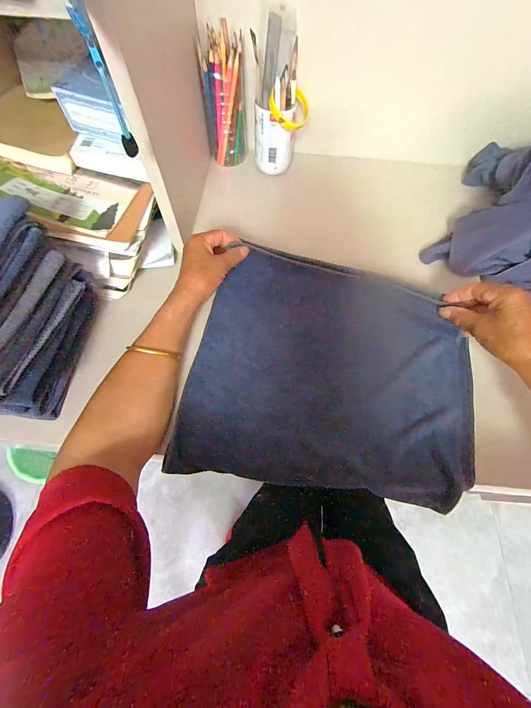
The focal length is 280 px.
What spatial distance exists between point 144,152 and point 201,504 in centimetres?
103.5

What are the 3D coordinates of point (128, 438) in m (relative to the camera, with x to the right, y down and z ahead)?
(-0.144, 0.089, 0.298)

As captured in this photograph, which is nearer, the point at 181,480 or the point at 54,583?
the point at 54,583

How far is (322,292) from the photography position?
1.334 ft

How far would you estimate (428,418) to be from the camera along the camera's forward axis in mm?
344

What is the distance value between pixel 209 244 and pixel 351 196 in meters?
0.32

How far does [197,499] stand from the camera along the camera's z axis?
1017mm

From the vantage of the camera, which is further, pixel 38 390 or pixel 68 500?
pixel 38 390

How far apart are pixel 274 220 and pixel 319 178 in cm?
12.0

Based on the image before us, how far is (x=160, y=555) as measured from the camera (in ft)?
3.11

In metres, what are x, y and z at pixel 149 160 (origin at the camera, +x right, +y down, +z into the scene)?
(-0.132, -0.220, 0.323)

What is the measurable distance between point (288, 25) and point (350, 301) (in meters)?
0.39

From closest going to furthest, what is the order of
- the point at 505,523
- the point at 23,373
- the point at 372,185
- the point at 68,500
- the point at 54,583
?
the point at 54,583
the point at 68,500
the point at 23,373
the point at 372,185
the point at 505,523

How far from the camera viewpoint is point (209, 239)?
1.219 ft

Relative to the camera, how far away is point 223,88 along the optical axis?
1.453 feet

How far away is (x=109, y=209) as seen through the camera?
1.201 ft

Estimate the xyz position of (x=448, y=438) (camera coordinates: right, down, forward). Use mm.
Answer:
(216, 99, 334)

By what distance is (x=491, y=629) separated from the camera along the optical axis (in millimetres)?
841

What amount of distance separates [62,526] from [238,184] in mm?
559

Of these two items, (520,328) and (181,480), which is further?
(181,480)

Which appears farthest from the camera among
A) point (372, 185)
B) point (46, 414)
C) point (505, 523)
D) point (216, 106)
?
point (505, 523)

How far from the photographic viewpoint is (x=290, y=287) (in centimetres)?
40.7

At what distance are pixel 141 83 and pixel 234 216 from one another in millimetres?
231
